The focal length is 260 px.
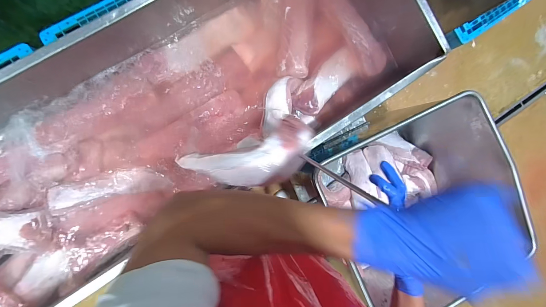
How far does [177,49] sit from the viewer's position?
0.975 metres

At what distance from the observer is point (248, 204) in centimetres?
26.9

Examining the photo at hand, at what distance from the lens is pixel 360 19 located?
109.5 centimetres

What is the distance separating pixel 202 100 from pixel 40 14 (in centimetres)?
90.9

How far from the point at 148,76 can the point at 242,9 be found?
469 mm

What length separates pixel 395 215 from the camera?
227 millimetres

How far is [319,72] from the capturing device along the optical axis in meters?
1.040

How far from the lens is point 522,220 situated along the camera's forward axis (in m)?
0.992

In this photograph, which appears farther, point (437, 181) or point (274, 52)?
point (437, 181)

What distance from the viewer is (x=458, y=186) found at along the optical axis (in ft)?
3.865

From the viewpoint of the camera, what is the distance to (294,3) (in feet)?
3.472

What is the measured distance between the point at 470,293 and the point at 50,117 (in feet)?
3.937

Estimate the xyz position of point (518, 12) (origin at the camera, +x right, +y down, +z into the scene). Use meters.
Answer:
(1.592, -0.917, 1.674)

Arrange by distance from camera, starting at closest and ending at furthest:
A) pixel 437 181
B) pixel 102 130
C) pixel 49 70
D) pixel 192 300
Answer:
pixel 192 300
pixel 49 70
pixel 102 130
pixel 437 181

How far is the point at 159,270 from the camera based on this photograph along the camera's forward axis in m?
0.219

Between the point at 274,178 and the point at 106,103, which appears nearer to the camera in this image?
the point at 274,178

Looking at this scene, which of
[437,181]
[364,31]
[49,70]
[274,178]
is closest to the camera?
[274,178]

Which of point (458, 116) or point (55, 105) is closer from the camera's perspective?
point (55, 105)

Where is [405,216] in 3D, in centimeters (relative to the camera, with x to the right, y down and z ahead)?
(11.4, 5.5, 22.3)

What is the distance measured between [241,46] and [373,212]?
978 mm

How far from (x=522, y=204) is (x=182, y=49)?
1394mm

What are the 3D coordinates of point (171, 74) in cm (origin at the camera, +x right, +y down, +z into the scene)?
(-38.3, -29.6, 97.0)

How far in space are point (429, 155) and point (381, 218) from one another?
119.5 cm
